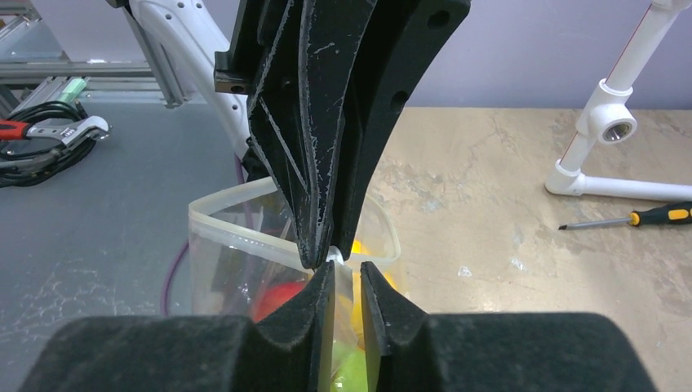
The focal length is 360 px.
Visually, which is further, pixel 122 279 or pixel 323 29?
pixel 122 279

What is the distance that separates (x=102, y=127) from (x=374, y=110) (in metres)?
0.60

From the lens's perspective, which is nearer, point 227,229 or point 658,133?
point 227,229

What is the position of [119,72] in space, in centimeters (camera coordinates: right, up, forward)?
(-52.1, 28.7, 78.4)

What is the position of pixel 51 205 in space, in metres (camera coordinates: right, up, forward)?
(-0.439, -0.007, 0.511)

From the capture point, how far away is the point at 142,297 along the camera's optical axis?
1.378 ft

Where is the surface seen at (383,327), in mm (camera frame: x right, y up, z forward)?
(6, -26, 73)

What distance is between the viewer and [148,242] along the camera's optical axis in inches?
18.47

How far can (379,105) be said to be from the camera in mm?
136

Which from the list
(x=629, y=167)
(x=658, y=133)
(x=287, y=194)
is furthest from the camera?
(x=658, y=133)

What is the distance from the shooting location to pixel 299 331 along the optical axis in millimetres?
71

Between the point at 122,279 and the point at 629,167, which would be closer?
the point at 122,279

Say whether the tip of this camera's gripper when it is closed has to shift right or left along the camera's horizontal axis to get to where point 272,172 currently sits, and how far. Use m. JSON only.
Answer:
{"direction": "left", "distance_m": 0.037}

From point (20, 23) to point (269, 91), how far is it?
126.0cm

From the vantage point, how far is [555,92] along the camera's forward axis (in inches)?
25.87

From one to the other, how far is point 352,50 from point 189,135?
1.845 feet

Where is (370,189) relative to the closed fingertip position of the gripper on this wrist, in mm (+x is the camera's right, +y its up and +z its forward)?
(28, 42, 380)

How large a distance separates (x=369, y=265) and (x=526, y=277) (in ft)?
1.25

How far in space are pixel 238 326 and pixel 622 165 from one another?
0.68m

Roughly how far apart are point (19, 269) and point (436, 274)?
1.733 feet

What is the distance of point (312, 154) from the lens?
13.4 centimetres

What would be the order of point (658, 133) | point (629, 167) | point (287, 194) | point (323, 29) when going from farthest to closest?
1. point (658, 133)
2. point (629, 167)
3. point (287, 194)
4. point (323, 29)

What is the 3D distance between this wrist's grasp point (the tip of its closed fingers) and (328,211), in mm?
23

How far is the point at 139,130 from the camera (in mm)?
613

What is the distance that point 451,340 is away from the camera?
0.03 m

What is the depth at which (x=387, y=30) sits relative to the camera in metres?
0.12

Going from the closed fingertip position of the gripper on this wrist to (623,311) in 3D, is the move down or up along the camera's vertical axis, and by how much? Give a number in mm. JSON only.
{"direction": "down", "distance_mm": 102}
